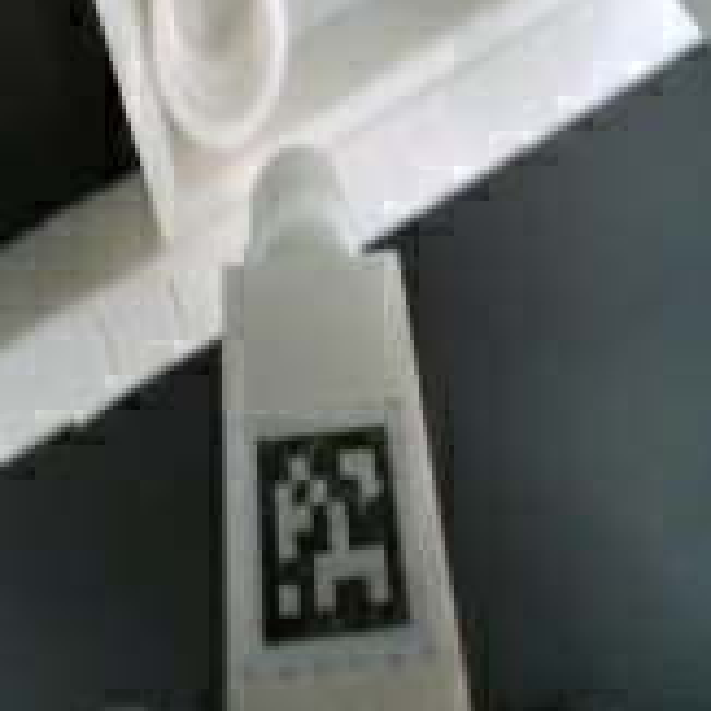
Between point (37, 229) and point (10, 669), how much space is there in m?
0.117

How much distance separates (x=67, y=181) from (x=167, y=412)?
5.9cm

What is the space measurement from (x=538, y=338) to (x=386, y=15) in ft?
0.366

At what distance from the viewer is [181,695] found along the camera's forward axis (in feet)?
0.972

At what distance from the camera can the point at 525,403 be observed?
0.940 ft

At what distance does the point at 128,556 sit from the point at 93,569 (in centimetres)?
1.3

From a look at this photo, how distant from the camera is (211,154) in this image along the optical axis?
7.20 inches

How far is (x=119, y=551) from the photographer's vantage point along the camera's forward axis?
259 millimetres

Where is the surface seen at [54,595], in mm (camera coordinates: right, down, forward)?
(-116, 52, 258)

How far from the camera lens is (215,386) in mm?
243

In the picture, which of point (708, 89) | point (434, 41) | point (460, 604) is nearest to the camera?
point (434, 41)

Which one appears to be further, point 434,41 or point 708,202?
point 708,202

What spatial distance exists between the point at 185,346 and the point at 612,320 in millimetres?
173

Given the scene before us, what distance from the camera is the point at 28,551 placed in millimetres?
248

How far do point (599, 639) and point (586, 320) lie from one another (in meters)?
0.130

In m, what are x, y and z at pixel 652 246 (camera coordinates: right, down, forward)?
(0.114, -0.023, 0.273)

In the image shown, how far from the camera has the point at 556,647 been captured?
0.357 meters

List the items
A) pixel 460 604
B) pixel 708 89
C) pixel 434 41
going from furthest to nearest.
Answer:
pixel 460 604 → pixel 708 89 → pixel 434 41

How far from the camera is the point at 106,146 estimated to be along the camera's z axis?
0.203 m

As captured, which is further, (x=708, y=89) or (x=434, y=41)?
(x=708, y=89)

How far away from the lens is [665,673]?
392 millimetres

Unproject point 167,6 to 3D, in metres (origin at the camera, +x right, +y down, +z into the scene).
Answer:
(-0.044, -0.046, 0.163)
